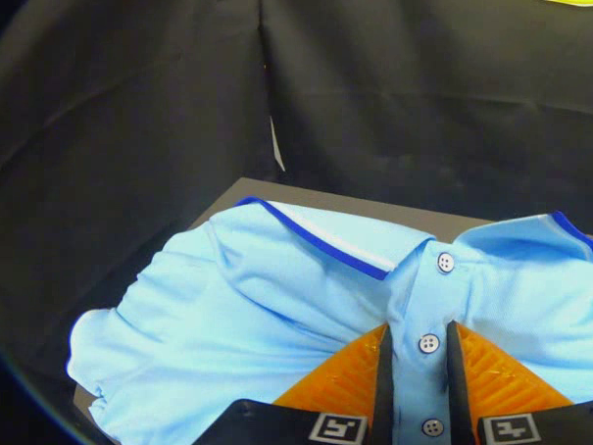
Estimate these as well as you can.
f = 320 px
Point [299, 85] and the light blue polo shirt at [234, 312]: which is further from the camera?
point [299, 85]
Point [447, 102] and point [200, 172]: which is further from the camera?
point [200, 172]
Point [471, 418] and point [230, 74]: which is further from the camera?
point [230, 74]
